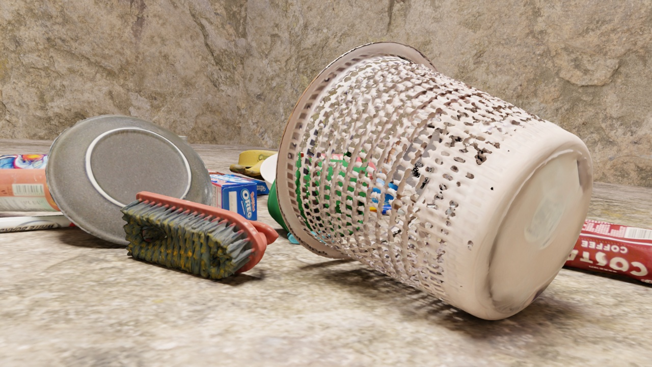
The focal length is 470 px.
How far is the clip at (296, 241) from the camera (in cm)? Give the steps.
Edges: (287, 235), (317, 234)
Physical span across the view ~ 3.6 cm
Span in pixels = sqrt((317 - 287)**2 + (235 - 234)**2) = 30 px
Distance from the camera = focal length * physical span / span in pixels = 470 * 3.6 / 30 = 56.4 cm
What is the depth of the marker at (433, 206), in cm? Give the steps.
Edges: (382, 209), (454, 209)
Physical span across the view ~ 12.3 cm
Span in pixels = 454 - 382 = 72 px
Distance from the camera = focal length * physical span / span in pixels = 470 * 12.3 / 72 = 80.3 cm
